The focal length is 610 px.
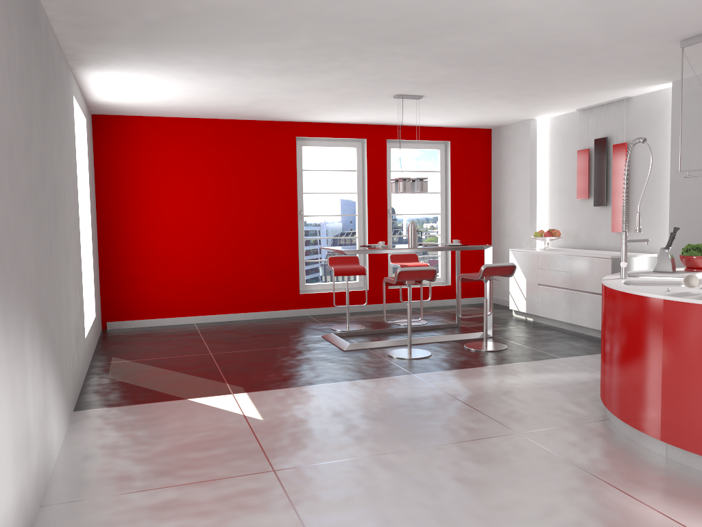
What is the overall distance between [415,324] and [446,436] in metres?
3.78

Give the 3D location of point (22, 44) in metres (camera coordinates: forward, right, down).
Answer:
(2.90, -1.56, -1.04)

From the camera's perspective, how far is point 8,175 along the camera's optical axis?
96.4 inches

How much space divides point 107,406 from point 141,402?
0.23 meters

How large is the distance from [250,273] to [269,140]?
5.78 feet

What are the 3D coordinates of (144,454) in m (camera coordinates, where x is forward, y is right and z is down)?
(3.44, -1.17, 1.08)

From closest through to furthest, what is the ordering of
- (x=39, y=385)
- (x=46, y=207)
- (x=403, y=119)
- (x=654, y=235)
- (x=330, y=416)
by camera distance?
(x=39, y=385), (x=46, y=207), (x=330, y=416), (x=654, y=235), (x=403, y=119)

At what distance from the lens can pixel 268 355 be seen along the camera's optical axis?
5.88 m

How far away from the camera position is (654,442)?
3360mm

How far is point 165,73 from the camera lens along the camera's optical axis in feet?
17.4

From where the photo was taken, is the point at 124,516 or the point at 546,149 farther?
the point at 546,149

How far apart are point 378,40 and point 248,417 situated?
2.82m

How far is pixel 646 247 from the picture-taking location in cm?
662

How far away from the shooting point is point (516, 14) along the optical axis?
3.91m

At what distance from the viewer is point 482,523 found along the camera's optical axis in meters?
2.61

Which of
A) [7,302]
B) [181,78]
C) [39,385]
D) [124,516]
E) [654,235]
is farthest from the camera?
[654,235]

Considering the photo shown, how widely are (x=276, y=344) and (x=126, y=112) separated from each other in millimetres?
3328

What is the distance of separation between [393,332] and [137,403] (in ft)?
10.8

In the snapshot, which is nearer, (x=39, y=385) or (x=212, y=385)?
(x=39, y=385)

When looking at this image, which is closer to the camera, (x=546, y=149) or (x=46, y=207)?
(x=46, y=207)

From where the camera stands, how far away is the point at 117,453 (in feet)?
11.4

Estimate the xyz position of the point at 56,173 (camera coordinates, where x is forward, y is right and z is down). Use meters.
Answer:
(3.90, -1.89, -0.58)

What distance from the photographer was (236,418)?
4.03 metres
